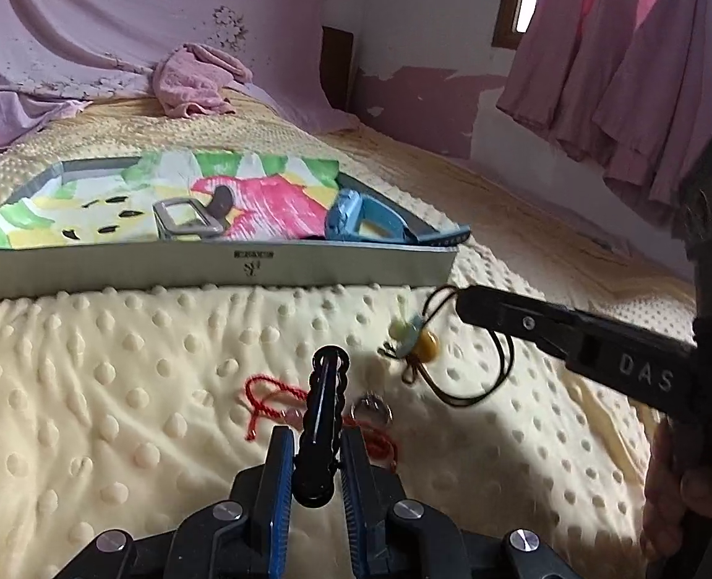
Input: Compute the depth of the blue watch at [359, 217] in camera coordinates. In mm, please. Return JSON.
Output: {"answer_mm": 310}
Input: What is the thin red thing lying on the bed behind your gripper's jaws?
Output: A red cord, possibly a bracelet
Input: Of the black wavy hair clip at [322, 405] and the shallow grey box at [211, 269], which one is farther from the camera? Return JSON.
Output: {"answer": "shallow grey box"}
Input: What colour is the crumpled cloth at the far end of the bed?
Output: The crumpled cloth is pink.
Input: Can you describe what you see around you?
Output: I'm looking across a bed with a bumpy, dotted cover, where a shallow open box holds a watch and another small item on a brightly painted lining. In front of it are some corded trinkets, and my gripper's jaws are around a black, wavy-edged object. Pinkish-purple cloth hangs in the background, and part of another dark device reaches in from the right.
